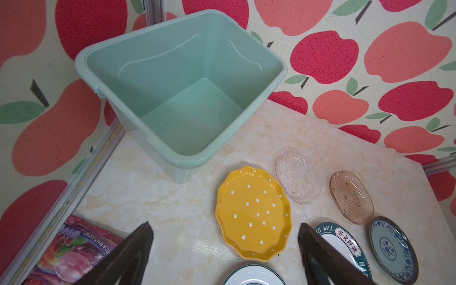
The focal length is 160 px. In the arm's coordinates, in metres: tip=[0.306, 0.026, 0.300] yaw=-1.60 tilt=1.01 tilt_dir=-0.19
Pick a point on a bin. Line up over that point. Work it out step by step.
Bin: at (158, 66)
Spot straight below the gripper: (188, 237)
Gap right in the picture ≈ -0.112 m
Gap up in the picture ≈ 0.325 m
Picture right, in the arm's axes = (cos(yaw), sin(yaw)) = (cos(-1.60), sin(-1.60)) = (-0.029, -1.000)
Picture up, in the arm's axes = (-sin(yaw), cos(yaw)) = (1.000, -0.029)
Move = gap right · picture right + gap up · picture up = -0.112 · (-0.029, -1.000) + 0.325 · (1.000, -0.029) = (0.328, 0.103) m
Goal = tip + move = (0.306, 0.026) + (0.328, 0.103) = (0.634, 0.129) m
Length of the move = √(0.328² + 0.103²) = 0.344 m
Already lined up (within 0.02 m)? 0.344 ≥ 0.02, so no
